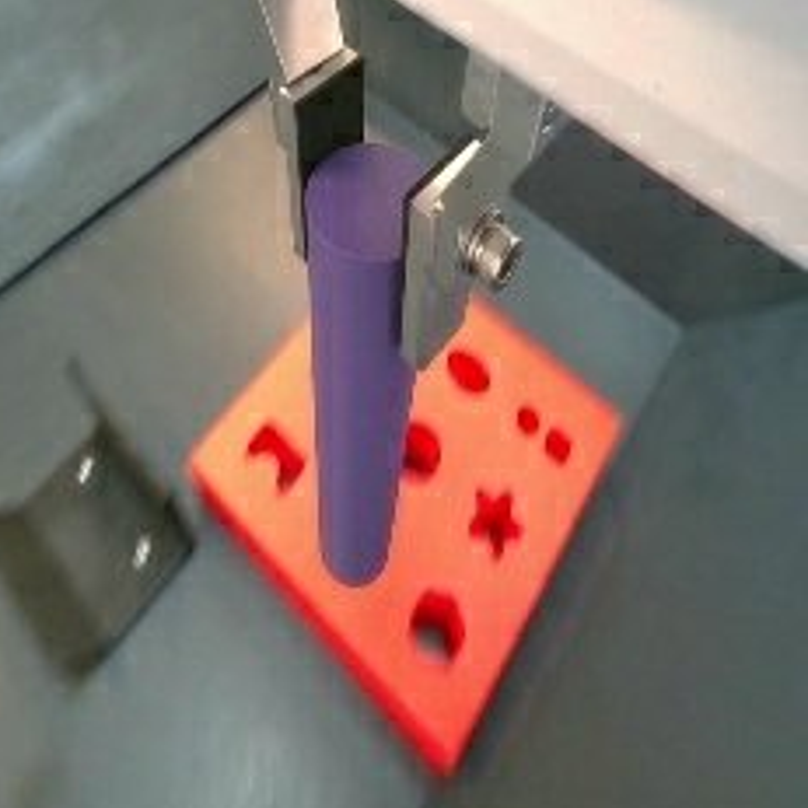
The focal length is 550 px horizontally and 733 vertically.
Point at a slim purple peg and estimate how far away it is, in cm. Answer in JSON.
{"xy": [355, 201], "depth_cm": 13.1}
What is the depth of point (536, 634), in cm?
36.8
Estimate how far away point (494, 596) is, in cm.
35.3
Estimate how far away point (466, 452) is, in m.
0.396
